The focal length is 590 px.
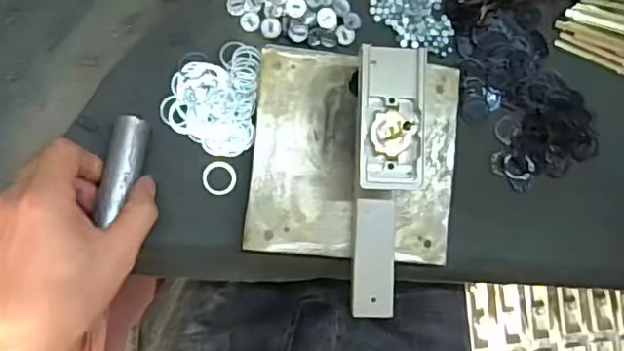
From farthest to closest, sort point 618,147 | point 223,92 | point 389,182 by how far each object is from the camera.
point 618,147 → point 223,92 → point 389,182

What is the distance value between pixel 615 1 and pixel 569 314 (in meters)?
0.569

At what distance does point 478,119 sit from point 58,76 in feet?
1.045

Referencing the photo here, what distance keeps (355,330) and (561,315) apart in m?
0.499

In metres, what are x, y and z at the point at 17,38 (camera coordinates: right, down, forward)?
(-0.215, -0.100, 0.432)

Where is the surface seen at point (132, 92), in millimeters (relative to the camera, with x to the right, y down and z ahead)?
(-134, -62, 442)

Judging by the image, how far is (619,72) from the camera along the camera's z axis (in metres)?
0.486

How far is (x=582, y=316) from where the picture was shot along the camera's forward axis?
90.1 cm

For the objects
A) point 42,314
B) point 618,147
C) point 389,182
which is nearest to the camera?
point 42,314

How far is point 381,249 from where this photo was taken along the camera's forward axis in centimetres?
42.1

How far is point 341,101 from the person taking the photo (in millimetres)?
433

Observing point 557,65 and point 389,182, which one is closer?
point 389,182

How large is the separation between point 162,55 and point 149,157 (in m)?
0.079

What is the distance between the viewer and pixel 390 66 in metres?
0.386

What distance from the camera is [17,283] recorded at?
34.4cm

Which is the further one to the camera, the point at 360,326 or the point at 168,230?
the point at 360,326

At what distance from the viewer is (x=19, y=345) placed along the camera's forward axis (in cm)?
34.0

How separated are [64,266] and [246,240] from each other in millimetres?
124

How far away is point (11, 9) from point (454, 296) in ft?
1.550

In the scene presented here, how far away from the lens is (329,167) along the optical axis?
43.3 cm

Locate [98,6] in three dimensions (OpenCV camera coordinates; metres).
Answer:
(-0.159, -0.126, 0.442)

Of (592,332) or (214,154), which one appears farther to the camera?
(592,332)

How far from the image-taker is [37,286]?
0.342m
